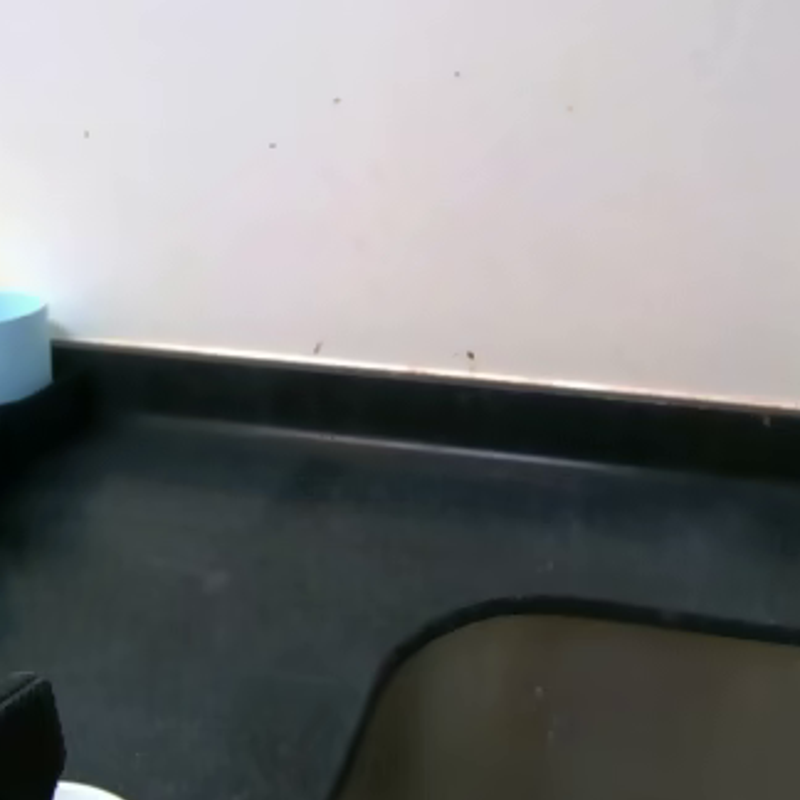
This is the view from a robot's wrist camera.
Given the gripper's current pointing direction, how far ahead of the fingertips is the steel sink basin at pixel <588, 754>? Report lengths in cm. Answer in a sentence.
In the pointing direction, the distance still to close between the jaws and the steel sink basin at pixel <588, 754> is 19.8 centimeters.
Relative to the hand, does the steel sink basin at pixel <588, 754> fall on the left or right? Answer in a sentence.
In this image, the steel sink basin at pixel <588, 754> sits on the gripper's right.
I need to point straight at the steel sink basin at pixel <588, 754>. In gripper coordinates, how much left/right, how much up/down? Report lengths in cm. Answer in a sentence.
Move the gripper 6.2 centimeters to the right and 23.4 centimeters down.
